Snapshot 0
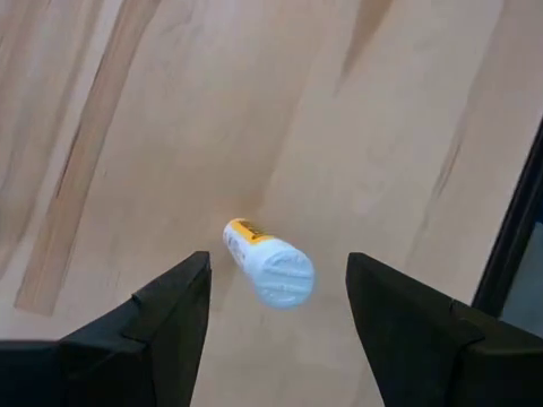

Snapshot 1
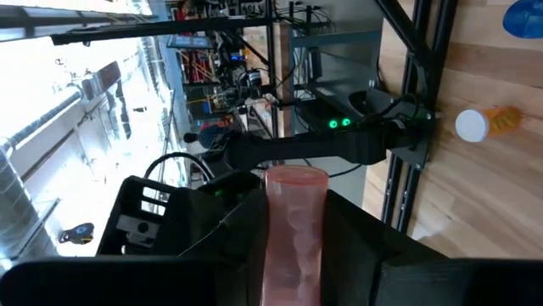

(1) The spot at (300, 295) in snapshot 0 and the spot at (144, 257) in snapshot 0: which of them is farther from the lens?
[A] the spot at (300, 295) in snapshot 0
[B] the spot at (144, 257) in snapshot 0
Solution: B
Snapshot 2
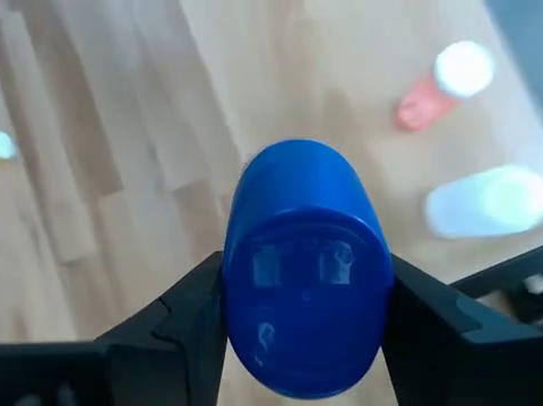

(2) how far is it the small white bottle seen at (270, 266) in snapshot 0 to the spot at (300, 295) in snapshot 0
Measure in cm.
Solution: 1.3 cm.
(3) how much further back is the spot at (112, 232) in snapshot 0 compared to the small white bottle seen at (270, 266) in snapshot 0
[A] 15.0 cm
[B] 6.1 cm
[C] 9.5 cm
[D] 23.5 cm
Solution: B
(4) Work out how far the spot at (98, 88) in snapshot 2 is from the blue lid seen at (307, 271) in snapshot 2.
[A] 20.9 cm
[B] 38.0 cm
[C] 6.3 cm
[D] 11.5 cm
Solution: B
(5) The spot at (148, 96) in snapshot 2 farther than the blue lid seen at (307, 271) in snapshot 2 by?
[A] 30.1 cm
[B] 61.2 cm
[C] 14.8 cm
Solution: A
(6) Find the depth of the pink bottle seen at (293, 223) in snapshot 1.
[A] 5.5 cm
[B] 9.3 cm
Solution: B
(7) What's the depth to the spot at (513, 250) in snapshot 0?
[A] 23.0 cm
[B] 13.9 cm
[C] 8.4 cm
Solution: A
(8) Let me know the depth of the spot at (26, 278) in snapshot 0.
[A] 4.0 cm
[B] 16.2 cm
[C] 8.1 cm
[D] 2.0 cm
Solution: B
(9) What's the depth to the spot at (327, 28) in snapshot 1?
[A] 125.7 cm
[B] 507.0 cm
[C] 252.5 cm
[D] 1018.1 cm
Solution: C
